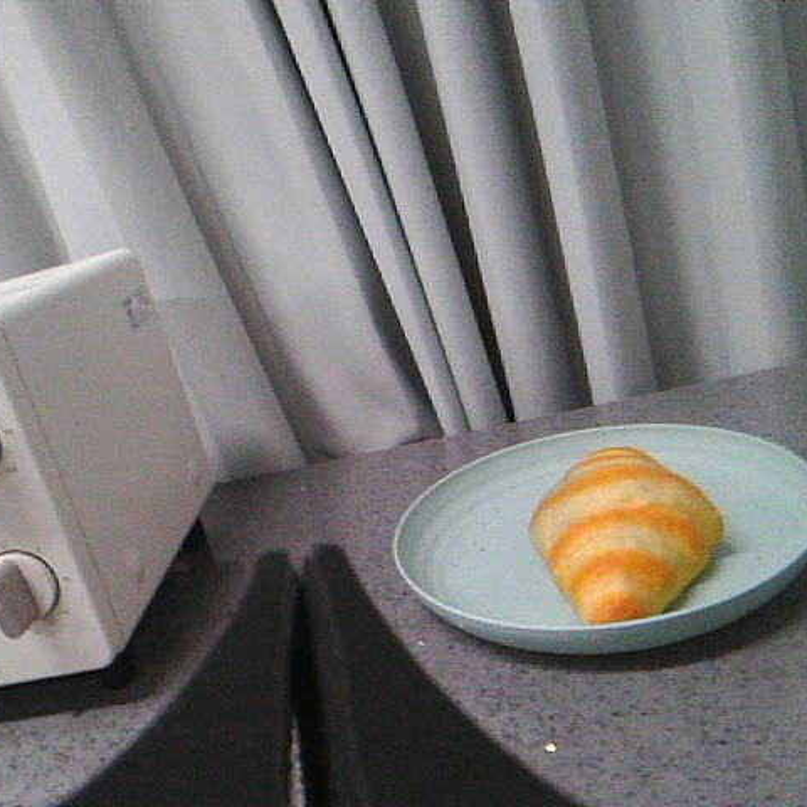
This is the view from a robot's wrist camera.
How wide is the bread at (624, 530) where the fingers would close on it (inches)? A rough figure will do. 3
